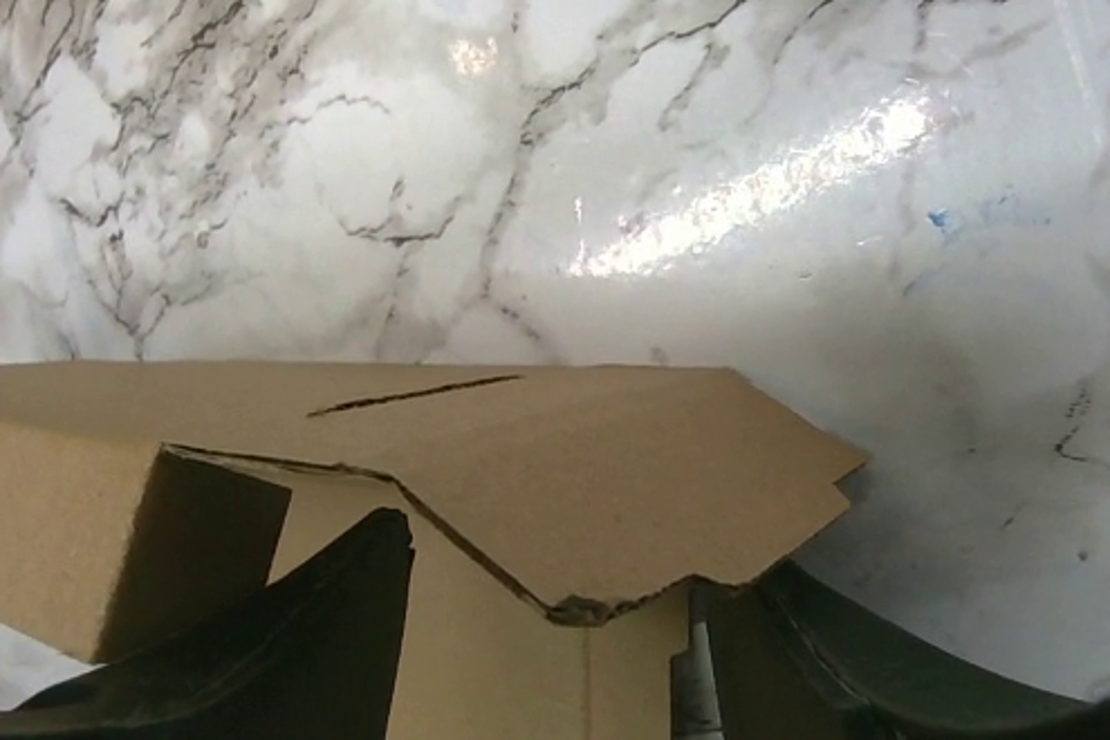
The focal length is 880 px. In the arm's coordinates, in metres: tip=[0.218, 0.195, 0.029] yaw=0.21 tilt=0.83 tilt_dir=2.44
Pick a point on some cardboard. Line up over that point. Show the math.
Cardboard: pixel (570, 492)
Spot straight below the gripper: (610, 503)
Gap right in the image ≈ 0.031 m, after correcting for the viewing angle (in raw pixels, the point is left of the landing spot)
Gap up in the image ≈ 0.024 m
Image right, in the arm's axes = (cos(yaw), sin(yaw)) = (cos(0.21), sin(0.21)) = (0.978, 0.208)
Image up, in the arm's axes = (-sin(yaw), cos(yaw)) = (-0.208, 0.978)
Move = gap right · image right + gap up · image up = 0.031 · (0.978, 0.208) + 0.024 · (-0.208, 0.978) = (0.025, 0.030) m
Target = tip + move = (0.218, 0.195) + (0.025, 0.030) = (0.243, 0.225) m
Length of the move = √(0.025² + 0.030²) = 0.039 m
Lined up to begin with (within 0.02 m)? 0.039 ≥ 0.02, so no
